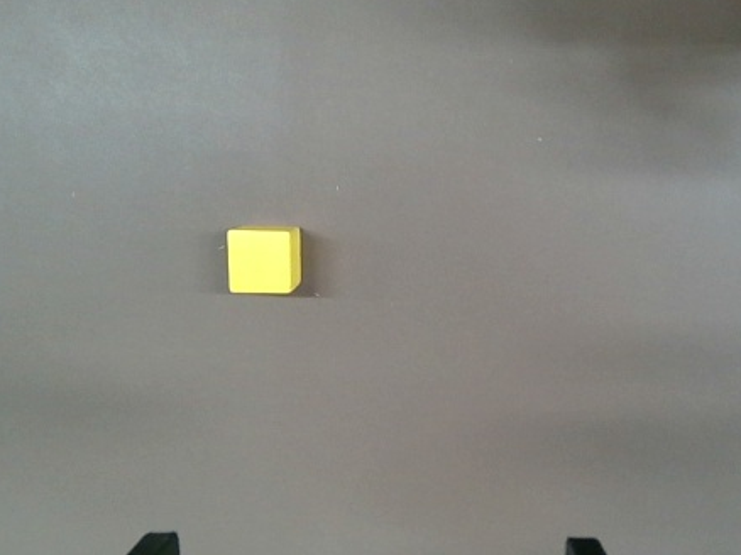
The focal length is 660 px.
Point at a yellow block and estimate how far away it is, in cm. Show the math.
Location: (266, 254)
Edges: (229, 260), (300, 260)
Apparent size = 300 - 229 = 71 px
Actual size ≈ 5.4 cm
Distance = focal length * actual size / apparent size = 660 * 5.4 / 71 = 50.2 cm
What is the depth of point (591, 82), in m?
0.535
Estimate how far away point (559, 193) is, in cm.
55.4
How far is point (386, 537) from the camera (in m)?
0.619
